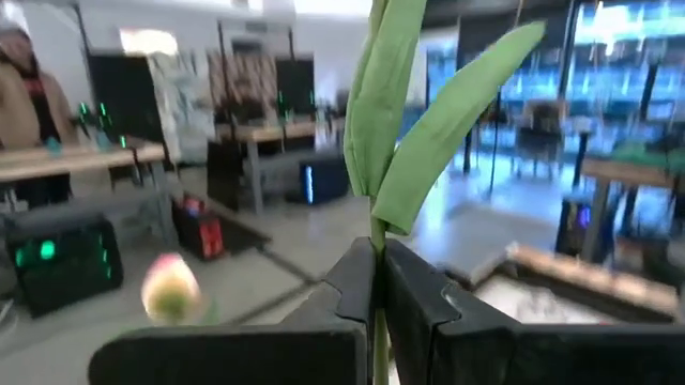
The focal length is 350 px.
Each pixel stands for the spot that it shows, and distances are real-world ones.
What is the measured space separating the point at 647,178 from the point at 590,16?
2935 millimetres

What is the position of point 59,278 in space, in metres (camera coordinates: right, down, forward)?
(-1.676, 0.484, 2.002)

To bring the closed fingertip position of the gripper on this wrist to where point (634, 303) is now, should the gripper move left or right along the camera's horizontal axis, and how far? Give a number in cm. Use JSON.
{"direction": "right", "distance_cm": 51.3}

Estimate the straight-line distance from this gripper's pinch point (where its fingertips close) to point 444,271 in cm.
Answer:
62.0

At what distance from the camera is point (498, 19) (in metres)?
4.230

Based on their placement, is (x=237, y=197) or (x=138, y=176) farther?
(x=237, y=197)

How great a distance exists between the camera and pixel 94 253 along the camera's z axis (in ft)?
6.933

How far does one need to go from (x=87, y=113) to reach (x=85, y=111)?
0.023m

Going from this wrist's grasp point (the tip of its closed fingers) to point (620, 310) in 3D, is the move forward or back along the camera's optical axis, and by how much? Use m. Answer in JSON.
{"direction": "forward", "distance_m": 0.493}

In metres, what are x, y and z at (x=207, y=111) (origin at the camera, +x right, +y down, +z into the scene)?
(-1.659, -1.005, 4.120)

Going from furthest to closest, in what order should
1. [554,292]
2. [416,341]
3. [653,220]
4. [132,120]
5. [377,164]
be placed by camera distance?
[132,120], [653,220], [554,292], [377,164], [416,341]

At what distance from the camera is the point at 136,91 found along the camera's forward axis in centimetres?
334.0

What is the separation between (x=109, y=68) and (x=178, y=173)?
5.537 ft

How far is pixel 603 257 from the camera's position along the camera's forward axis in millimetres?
1957

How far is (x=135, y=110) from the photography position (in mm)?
3365

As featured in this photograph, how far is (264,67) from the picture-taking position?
3.658m

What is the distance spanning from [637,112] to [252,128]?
3798 mm

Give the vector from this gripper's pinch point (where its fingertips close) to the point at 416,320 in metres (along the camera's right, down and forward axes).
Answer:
(0.004, 0.005, -0.043)

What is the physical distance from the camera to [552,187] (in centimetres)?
417.8

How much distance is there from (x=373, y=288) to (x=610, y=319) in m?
0.717

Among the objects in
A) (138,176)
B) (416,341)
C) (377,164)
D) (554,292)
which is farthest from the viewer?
(138,176)

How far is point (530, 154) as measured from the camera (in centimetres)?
424.4

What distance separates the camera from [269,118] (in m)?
3.672

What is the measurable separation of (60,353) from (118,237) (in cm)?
141.4

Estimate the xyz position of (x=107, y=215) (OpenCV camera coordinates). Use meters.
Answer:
(-1.600, 0.132, 2.303)

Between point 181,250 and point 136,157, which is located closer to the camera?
point 136,157

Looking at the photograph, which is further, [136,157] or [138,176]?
[138,176]
